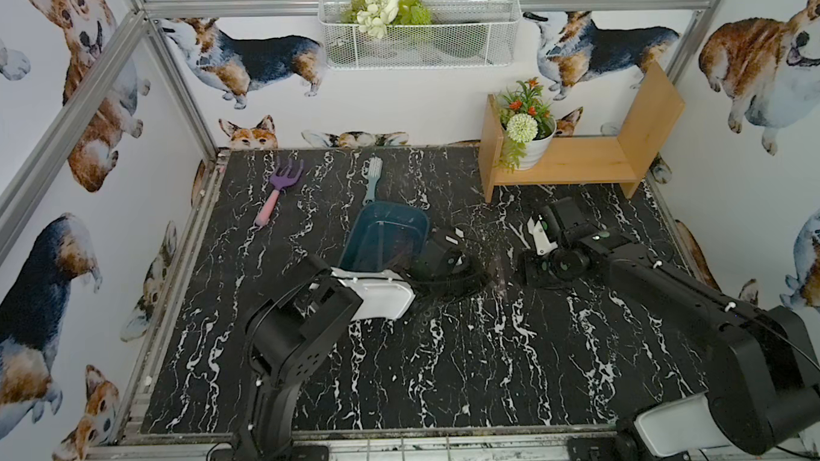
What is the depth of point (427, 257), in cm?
75.8
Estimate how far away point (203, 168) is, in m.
1.252
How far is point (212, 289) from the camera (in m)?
0.979
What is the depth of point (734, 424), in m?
0.462
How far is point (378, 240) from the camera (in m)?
1.038
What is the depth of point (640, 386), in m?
0.843
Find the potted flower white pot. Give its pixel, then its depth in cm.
(528, 124), 95.8 cm
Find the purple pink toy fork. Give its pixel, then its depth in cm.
(279, 180), 117.1 cm
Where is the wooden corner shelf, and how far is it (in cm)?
(624, 159), 111.6 cm
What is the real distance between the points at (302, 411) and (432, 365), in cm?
25.2
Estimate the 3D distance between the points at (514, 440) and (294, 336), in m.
0.502
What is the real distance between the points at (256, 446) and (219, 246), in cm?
53.5
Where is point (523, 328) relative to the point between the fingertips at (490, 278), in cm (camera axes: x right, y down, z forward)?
6.3, 9.9, -1.6
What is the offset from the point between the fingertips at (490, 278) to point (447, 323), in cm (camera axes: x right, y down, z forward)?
-8.9, 9.3, -0.4
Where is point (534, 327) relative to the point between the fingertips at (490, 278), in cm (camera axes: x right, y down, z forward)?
8.7, 9.8, -1.1
